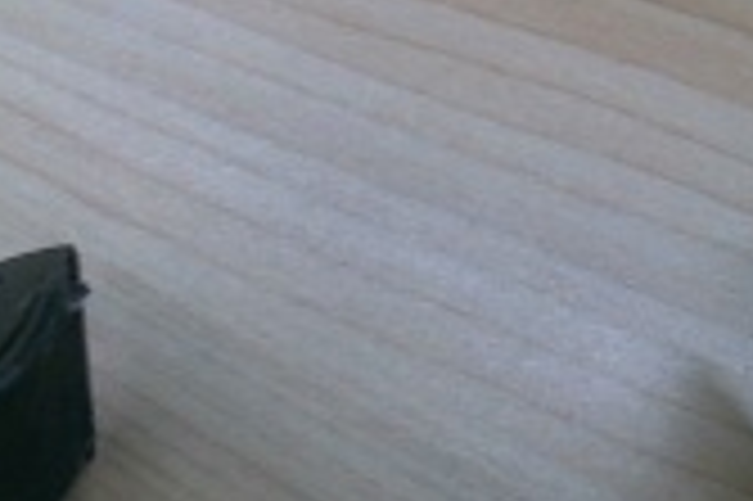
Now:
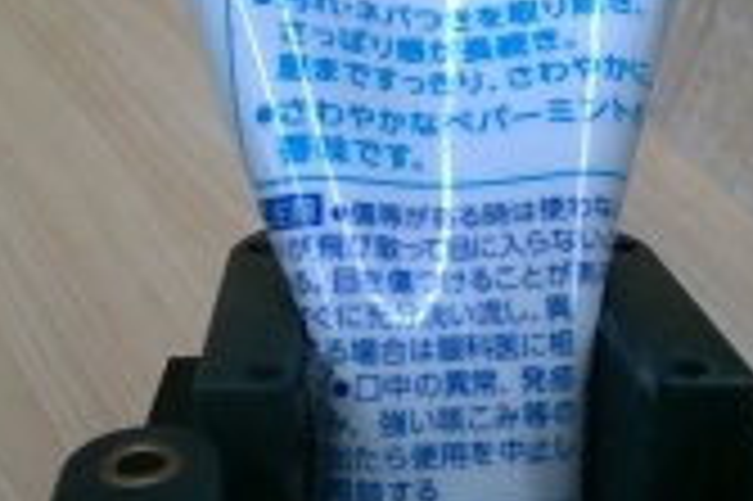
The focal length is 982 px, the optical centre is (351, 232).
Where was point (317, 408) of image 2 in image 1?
on the gripper
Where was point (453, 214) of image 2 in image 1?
out of view
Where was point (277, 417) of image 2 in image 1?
on the gripper
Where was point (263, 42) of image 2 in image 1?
out of view
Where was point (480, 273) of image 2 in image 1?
out of view
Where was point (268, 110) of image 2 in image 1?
out of view
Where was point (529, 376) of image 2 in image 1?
out of view
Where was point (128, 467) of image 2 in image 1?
on the gripper
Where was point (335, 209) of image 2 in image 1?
out of view
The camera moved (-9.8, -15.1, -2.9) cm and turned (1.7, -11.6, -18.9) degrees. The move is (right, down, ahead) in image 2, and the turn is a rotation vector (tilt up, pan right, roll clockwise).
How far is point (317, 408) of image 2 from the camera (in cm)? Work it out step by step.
In image 1: it moves with the camera, so can't triangulate
Depth by eye ~ 8.3 cm
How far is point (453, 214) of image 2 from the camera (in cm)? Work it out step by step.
In image 1: out of view, so can't triangulate
Depth by eye ~ 8.3 cm
